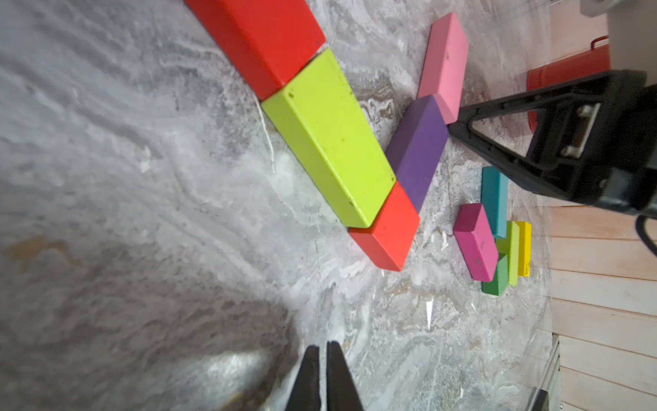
* **farther from viewpoint the surface at [399, 60] vs the surface at [236, 97]:** the surface at [399, 60]
* **farther from viewpoint the surface at [451, 276] vs the surface at [195, 243]:** the surface at [451, 276]
* **farther from viewpoint the surface at [515, 396] vs the surface at [298, 182]:** the surface at [515, 396]
* **measured depth of the surface at [474, 410]:** 22.4 cm
